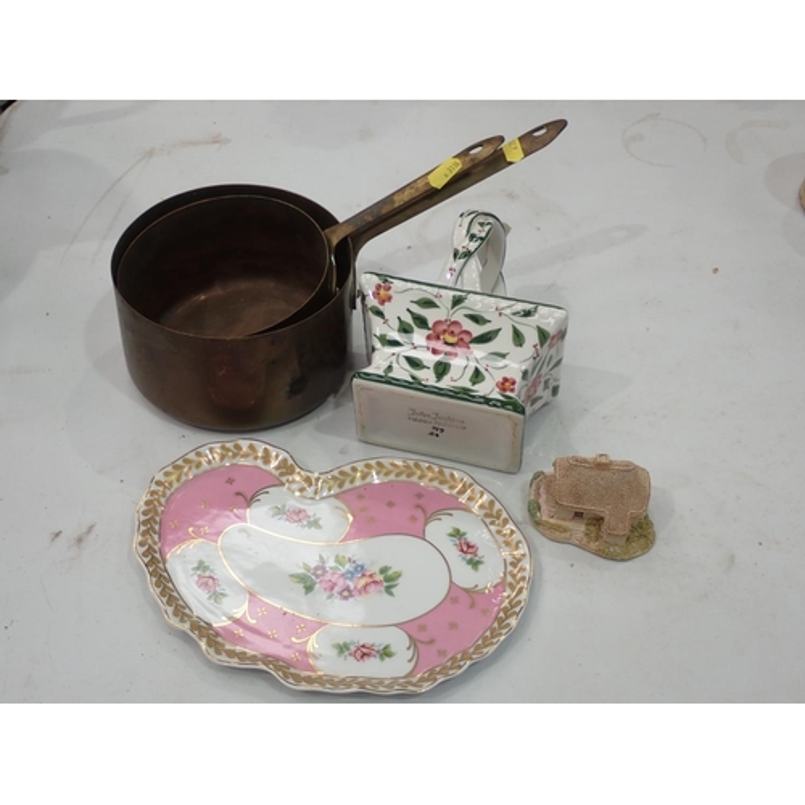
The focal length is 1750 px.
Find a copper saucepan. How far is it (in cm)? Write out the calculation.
Position in the image: (234, 292)
Edge pixels: (127, 366), (562, 121)
Size in the image = √((562 - 127)² + (366 - 121)²) = 499 px
Actual size ≈ 32.6 cm
Depth = focal length × actual size / size in the image = 1750 × 32.6 / 499 = 114.3 cm
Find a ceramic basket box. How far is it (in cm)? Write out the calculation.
Position in the image: (454, 369)
Edge pixels: (369, 358), (557, 383)
Size in the image = √((557 - 369)² + (383 - 358)²) = 190 px
Actual size ≈ 11.9 cm
Depth = focal length × actual size / size in the image = 1750 × 11.9 / 190 = 109.6 cm
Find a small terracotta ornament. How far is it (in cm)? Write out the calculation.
Position in the image: (594, 506)
Edge pixels: (530, 487), (652, 524)
Size in the image = √((652 - 530)² + (524 - 487)²) = 127 px
Actual size ≈ 7.9 cm
Depth = focal length × actual size / size in the image = 1750 × 7.9 / 127 = 108.9 cm
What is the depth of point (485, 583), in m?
1.062
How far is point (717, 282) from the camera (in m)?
1.249
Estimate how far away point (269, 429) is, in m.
1.152
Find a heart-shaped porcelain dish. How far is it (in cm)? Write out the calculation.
Position in the image: (334, 565)
Edge pixels: (137, 536), (527, 598)
Size in the image = √((527 - 137)² + (598 - 536)²) = 395 px
Actual size ≈ 24.1 cm
Depth = focal length × actual size / size in the image = 1750 × 24.1 / 395 = 106.8 cm
